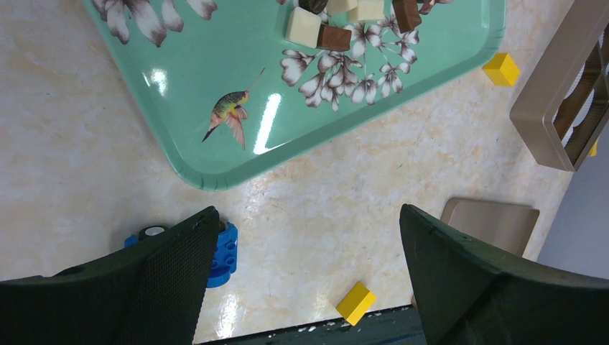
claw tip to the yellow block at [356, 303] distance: 32.0 cm
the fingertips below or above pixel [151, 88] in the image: below
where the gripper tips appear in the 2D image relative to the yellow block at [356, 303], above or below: above
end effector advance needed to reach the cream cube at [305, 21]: 18.8 cm
